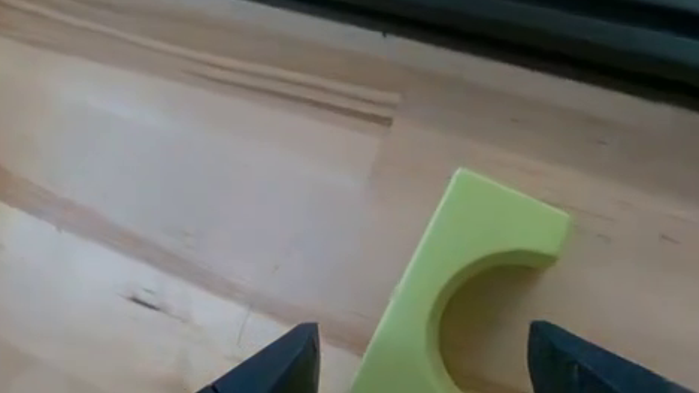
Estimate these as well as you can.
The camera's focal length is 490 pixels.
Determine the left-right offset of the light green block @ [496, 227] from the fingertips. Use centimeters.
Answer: Roughly 1.5 cm right.
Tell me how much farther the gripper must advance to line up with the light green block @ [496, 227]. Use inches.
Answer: Roughly 0.4 in ahead of the tips.
